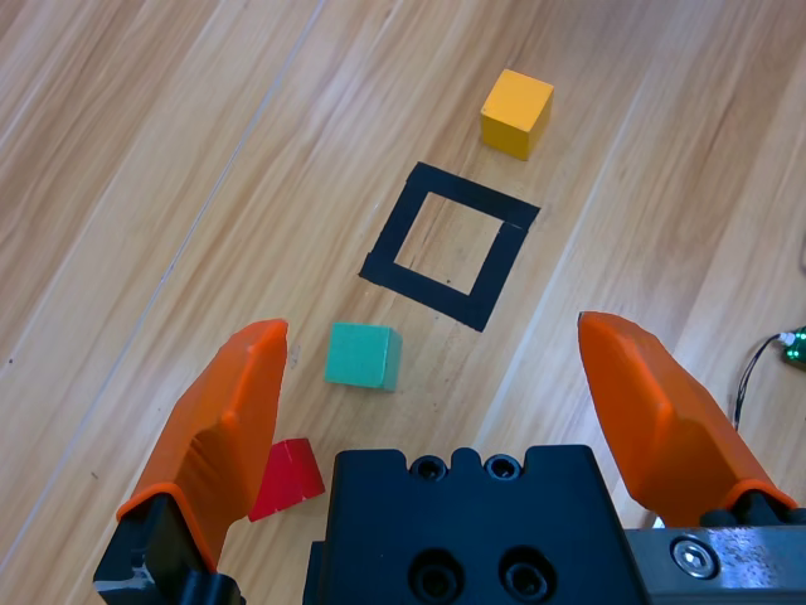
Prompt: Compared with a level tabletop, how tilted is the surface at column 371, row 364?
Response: about 0 deg

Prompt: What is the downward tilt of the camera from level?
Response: about 73 deg

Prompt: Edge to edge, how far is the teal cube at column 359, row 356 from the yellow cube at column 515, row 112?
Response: about 16 cm

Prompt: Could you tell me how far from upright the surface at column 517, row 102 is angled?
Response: about 88 deg

